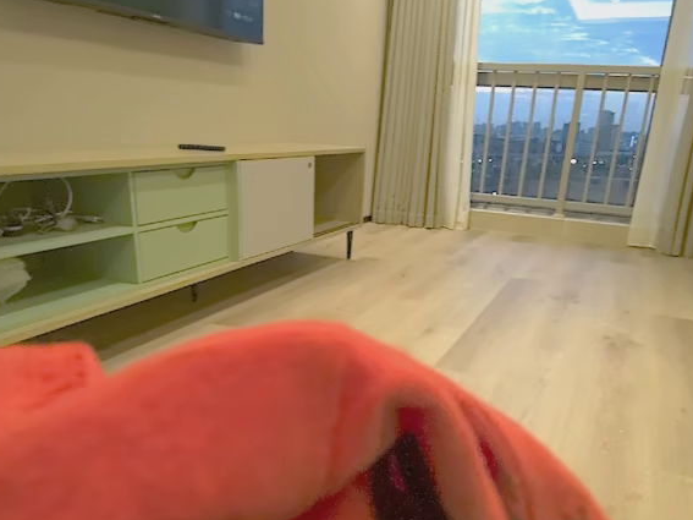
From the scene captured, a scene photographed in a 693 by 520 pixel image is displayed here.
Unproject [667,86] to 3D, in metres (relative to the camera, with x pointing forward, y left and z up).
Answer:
(3.323, -1.727, 0.925)

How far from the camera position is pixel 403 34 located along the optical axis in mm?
3724

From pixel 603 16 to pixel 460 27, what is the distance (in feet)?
2.579

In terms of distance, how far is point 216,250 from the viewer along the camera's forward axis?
1913 millimetres

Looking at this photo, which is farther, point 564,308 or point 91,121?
point 564,308

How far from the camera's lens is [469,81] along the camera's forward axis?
3.675 metres

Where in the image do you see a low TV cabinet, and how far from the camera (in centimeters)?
(61, 235), 141.7 centimeters

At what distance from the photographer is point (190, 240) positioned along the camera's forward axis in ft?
5.869

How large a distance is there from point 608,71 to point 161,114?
2.577m

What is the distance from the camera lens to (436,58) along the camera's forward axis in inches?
144.60

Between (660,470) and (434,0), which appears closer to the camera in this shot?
(660,470)

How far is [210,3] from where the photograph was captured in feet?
7.134

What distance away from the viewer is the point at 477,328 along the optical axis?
1.961m

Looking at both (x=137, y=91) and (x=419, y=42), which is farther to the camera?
(x=419, y=42)

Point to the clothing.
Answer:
[3,515]

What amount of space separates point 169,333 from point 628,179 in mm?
2907

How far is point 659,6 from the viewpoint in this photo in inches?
132.12

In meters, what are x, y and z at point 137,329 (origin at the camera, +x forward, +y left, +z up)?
(1.776, 0.609, -0.207)

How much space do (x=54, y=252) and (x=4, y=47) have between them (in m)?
0.529
